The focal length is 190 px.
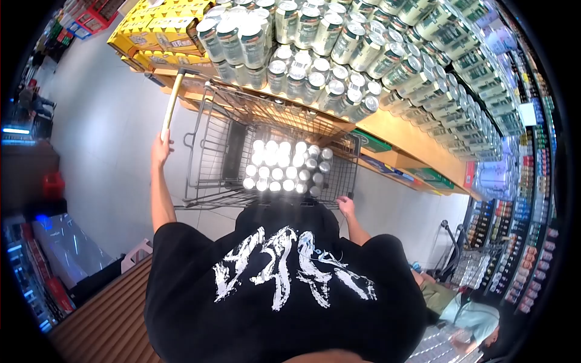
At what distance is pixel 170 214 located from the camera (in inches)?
15.65

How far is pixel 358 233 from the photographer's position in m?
0.548

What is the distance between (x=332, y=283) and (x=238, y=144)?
71.2 centimetres

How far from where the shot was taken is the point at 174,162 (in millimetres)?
1557

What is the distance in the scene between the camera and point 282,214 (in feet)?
1.896

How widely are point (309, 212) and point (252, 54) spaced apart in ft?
1.685

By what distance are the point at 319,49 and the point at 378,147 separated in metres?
0.676

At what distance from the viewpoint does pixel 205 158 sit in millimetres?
1274

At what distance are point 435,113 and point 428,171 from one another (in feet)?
1.567

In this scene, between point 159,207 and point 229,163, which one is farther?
point 229,163

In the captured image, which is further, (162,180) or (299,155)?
(299,155)

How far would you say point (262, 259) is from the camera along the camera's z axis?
0.289m

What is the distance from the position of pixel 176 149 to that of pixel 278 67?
1425 mm

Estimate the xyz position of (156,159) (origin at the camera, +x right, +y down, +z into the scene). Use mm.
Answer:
(-379, -62, 455)

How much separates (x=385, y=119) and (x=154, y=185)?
89.4cm

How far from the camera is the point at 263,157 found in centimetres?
88.4

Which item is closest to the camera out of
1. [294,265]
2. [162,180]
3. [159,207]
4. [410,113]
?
[294,265]

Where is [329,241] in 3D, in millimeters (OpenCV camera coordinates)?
(129, 172, 496)

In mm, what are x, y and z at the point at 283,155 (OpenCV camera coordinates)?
(-4, -116, 881)

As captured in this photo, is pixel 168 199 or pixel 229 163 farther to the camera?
pixel 229 163

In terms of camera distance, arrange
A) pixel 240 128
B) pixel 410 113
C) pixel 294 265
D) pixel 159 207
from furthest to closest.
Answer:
pixel 240 128
pixel 410 113
pixel 159 207
pixel 294 265

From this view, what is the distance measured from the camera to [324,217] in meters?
0.607

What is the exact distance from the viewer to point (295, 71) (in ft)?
1.681
